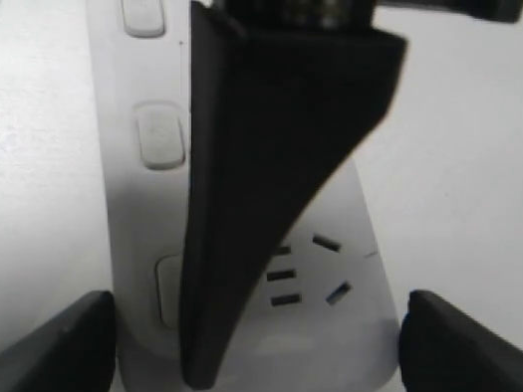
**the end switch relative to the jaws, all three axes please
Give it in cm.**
2.3 left / 1.4 up / 0.1 forward

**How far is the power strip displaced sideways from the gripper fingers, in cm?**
1.8 right

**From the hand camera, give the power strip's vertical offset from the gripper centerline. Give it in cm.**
0.3 up

